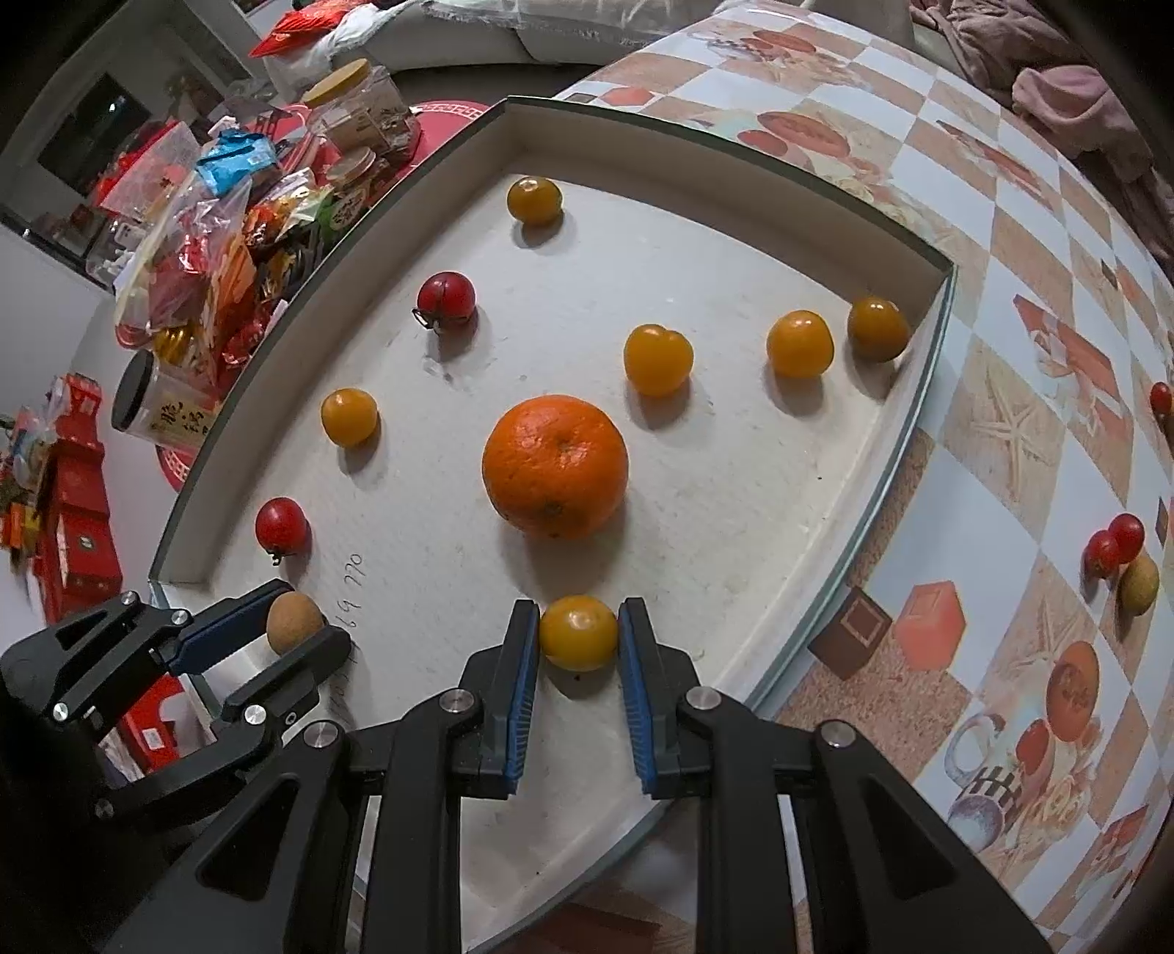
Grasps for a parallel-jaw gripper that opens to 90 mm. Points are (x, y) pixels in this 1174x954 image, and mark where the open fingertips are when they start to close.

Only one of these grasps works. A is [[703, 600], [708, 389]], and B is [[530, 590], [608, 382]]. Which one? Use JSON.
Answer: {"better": "B", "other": "misses"}

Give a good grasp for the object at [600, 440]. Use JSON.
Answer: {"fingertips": [[486, 545], [644, 415]]}

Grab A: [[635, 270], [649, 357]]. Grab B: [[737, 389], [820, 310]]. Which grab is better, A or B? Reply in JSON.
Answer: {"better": "B", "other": "misses"}

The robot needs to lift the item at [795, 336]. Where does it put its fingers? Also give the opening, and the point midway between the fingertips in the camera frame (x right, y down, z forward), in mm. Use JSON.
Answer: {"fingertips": [[738, 324], [850, 393]], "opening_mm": 44, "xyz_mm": [71, -47, 130]}

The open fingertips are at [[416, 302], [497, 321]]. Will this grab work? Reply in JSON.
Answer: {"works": true}

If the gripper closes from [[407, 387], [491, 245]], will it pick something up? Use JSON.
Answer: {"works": true}

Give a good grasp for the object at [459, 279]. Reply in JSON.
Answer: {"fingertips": [[412, 303], [500, 324]]}

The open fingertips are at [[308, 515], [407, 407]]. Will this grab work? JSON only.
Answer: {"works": false, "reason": "slips"}

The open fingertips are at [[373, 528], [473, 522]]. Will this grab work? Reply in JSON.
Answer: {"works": false, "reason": "misses"}

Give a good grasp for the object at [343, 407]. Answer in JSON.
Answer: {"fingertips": [[352, 489], [363, 364]]}

